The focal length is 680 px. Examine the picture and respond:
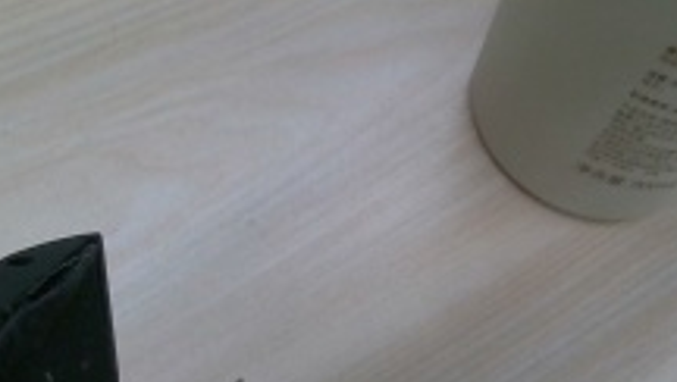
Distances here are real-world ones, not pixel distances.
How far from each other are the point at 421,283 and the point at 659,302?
0.228 ft

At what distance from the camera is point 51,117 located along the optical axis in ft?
0.680

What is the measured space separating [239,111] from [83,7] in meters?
0.063

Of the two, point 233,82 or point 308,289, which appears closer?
point 308,289

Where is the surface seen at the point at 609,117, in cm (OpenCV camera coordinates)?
(6.3, -1.7, 15.6)

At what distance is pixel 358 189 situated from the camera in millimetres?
201

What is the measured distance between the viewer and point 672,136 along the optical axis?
0.152 meters

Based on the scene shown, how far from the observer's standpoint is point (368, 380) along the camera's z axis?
0.177m

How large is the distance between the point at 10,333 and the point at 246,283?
0.116 metres

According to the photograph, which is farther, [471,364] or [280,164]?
[280,164]

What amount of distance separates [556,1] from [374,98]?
0.250ft

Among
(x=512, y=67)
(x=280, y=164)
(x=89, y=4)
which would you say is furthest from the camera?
(x=89, y=4)

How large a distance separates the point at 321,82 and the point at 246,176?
0.039 meters

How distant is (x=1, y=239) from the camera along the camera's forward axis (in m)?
0.191

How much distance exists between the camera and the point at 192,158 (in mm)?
204

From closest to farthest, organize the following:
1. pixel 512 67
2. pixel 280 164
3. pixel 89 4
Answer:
pixel 512 67, pixel 280 164, pixel 89 4

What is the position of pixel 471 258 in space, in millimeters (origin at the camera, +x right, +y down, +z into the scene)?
(38, 19, 193)

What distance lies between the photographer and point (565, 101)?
16.3 cm

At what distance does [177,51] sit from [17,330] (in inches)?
6.20

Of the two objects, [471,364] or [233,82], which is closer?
[471,364]

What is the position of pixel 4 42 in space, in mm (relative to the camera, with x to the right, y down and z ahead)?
(-102, -45, 218)

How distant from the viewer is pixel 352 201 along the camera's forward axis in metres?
0.199

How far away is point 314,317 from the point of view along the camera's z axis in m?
0.184
